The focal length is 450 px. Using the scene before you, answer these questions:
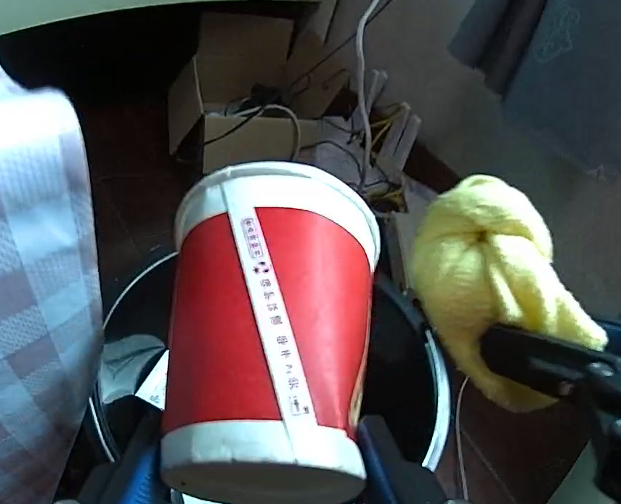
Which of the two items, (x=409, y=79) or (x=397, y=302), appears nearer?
(x=397, y=302)

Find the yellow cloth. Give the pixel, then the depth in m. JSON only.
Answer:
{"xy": [492, 270], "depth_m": 0.143}

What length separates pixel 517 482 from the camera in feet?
1.65

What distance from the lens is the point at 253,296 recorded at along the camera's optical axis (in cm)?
10.0

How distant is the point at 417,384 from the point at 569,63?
41.0 cm

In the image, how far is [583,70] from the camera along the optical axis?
412mm

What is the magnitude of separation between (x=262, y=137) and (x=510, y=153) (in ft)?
1.40

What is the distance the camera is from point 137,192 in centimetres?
67.2

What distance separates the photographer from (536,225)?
15.2 cm

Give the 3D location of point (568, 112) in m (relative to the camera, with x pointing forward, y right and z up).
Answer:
(0.445, 0.305, 0.174)

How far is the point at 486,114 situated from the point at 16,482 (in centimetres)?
80.8

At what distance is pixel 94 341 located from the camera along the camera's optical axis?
132 millimetres

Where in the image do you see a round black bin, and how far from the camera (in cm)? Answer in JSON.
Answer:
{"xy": [427, 442], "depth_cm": 25.4}

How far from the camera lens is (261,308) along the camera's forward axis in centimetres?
9.8

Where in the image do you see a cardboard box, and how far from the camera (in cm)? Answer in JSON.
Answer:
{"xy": [226, 101], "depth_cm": 87.8}

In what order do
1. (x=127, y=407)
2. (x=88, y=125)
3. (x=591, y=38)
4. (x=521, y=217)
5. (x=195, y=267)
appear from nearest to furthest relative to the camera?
(x=195, y=267), (x=521, y=217), (x=127, y=407), (x=591, y=38), (x=88, y=125)

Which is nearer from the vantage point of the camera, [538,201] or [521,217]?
[521,217]

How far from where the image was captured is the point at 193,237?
0.389 ft

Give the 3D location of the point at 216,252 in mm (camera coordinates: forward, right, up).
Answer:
(111, -24, 0)

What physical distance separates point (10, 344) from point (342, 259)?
3.58 inches
